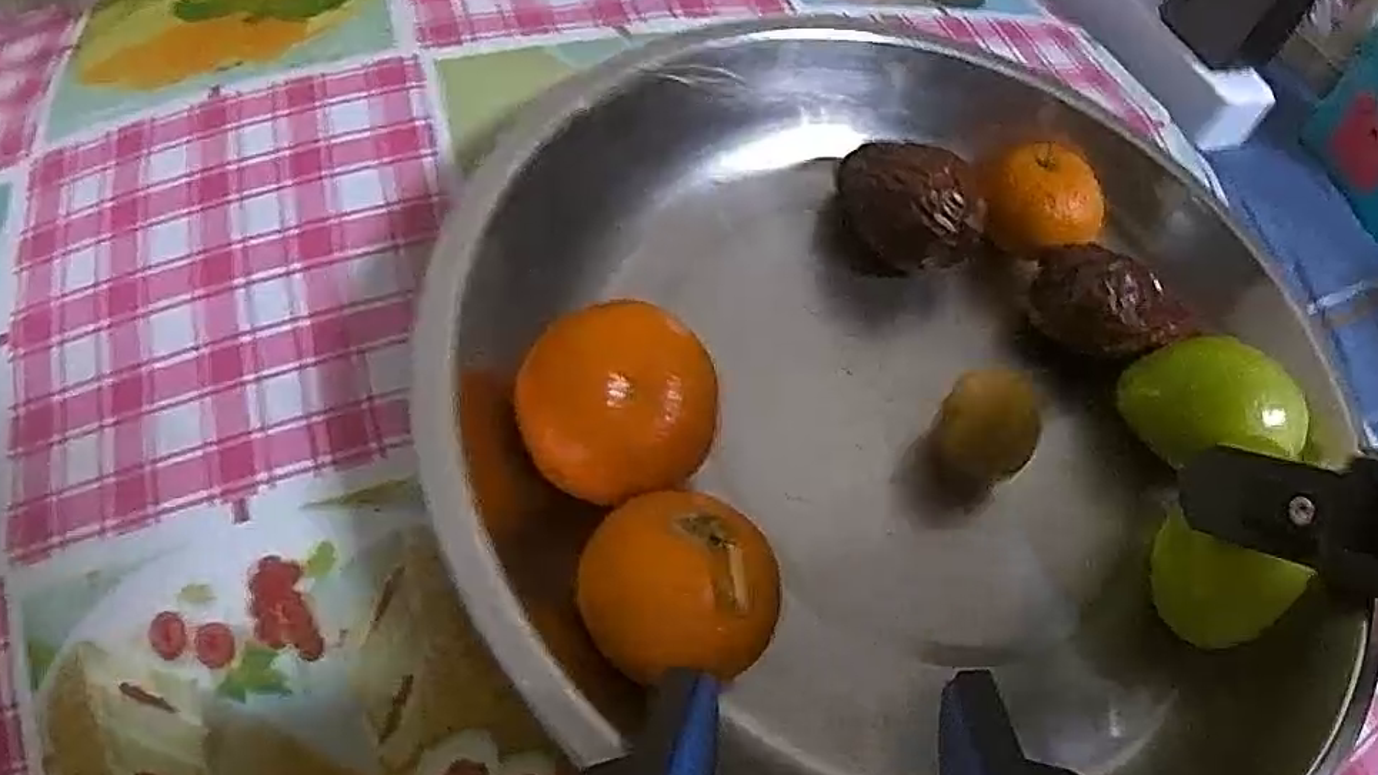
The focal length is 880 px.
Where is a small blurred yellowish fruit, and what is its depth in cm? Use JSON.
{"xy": [987, 428], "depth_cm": 19.6}
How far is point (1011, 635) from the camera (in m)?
0.190
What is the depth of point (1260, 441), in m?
0.198
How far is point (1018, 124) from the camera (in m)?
0.246
